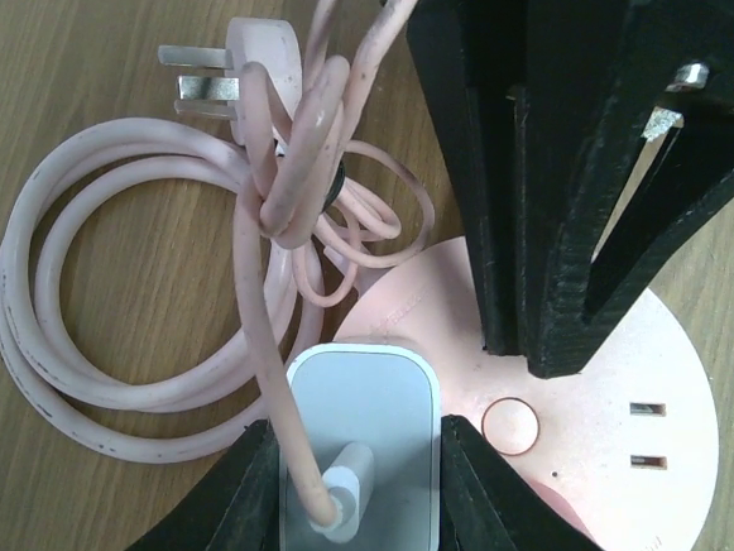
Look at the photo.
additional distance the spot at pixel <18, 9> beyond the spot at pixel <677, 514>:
6 centimetres.
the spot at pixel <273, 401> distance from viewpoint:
7 centimetres.
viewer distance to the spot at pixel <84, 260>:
16 centimetres.
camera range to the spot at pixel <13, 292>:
15 centimetres.
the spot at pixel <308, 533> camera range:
8 centimetres.
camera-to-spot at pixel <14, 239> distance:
15 centimetres.
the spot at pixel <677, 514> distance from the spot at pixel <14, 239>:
19 centimetres.
